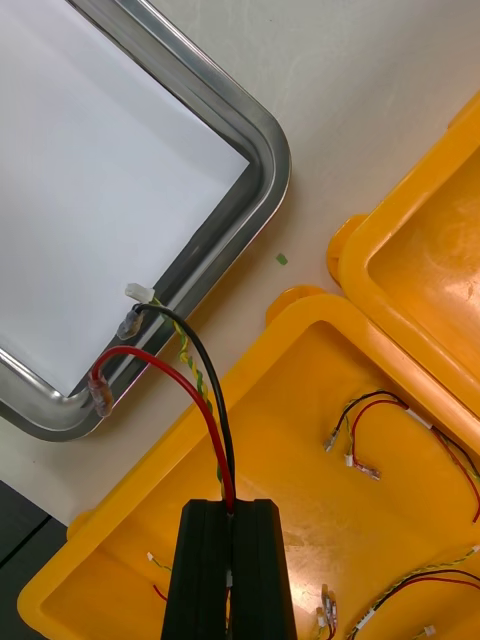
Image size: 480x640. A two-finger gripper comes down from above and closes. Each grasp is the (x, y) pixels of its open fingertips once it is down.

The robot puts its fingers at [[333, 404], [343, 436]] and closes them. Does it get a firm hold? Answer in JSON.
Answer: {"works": false, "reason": "slips"}

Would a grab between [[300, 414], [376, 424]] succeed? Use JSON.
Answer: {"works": true}

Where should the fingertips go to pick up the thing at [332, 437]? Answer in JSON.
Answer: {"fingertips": [[322, 412], [354, 428]]}

